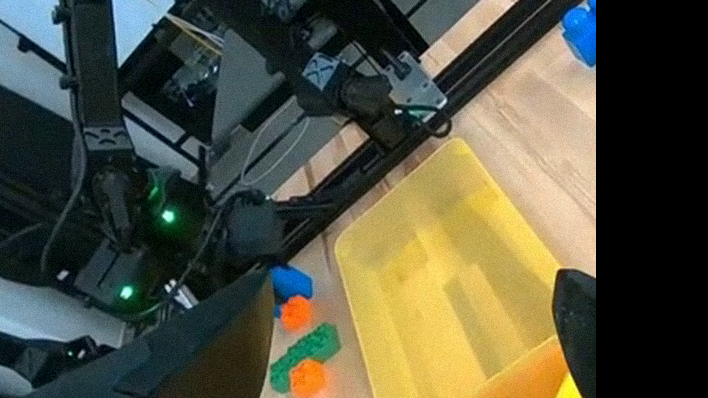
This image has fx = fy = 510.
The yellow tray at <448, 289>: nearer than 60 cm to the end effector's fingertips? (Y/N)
Y

